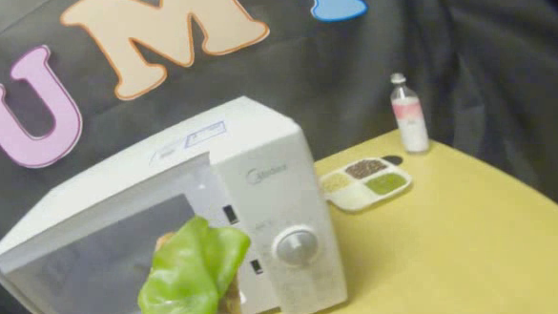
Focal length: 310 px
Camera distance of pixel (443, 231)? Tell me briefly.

Looking through the camera, pixel (443, 231) is about 16.3in away.

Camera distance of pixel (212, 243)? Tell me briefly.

Looking through the camera, pixel (212, 243) is about 3.9in away.

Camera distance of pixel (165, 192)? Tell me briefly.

Looking through the camera, pixel (165, 192) is about 10.9in away.

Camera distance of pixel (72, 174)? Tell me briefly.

Looking through the camera, pixel (72, 174) is about 24.5in away.

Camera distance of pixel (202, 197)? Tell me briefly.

Looking through the camera, pixel (202, 197) is about 11.3in away.

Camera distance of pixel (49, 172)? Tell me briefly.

Looking through the camera, pixel (49, 172) is about 23.8in away.

